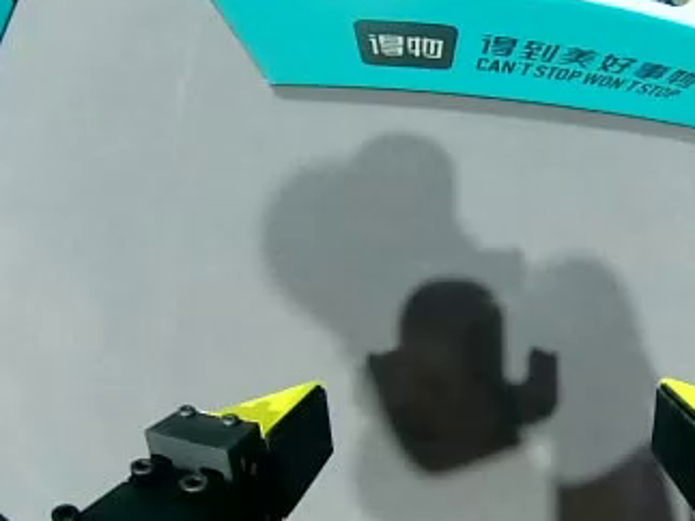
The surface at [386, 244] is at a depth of 306 millimeters.
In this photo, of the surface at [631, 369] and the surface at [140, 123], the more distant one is the surface at [140, 123].
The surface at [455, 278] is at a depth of 298 millimeters.
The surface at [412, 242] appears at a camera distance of 304 millimeters.
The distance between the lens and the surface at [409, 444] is 299 millimeters.
